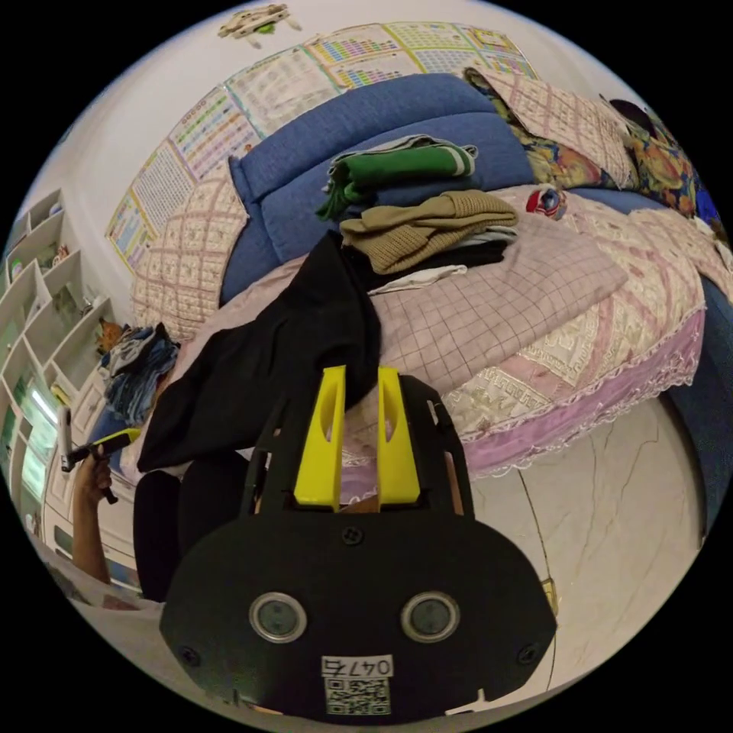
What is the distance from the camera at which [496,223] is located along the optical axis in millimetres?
259

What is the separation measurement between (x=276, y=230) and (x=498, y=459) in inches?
37.44

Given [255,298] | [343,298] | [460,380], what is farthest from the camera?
[255,298]

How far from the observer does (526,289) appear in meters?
0.208

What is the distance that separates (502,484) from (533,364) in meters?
0.587

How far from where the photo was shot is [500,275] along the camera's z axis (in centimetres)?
24.7

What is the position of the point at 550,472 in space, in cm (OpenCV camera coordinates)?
(61.2, 33.5, 52.1)

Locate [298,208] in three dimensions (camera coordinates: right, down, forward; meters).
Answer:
(-0.255, -0.585, 0.607)

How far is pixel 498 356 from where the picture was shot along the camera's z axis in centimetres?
20.4

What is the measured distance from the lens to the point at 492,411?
0.222m

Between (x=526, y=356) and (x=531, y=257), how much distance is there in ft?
0.511

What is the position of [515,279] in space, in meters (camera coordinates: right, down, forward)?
(0.190, -0.121, 0.225)

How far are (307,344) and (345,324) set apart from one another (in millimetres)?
61

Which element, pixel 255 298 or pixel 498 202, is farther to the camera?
pixel 255 298

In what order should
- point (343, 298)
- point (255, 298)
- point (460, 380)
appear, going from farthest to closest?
point (255, 298)
point (343, 298)
point (460, 380)

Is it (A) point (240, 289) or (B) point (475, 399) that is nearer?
(B) point (475, 399)

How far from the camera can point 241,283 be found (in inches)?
30.30

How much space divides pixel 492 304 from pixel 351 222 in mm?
240

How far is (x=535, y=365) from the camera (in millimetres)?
204

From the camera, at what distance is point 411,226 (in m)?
0.263

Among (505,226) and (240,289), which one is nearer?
(505,226)

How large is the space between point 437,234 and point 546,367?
23.8 centimetres

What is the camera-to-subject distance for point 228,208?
2.009 ft
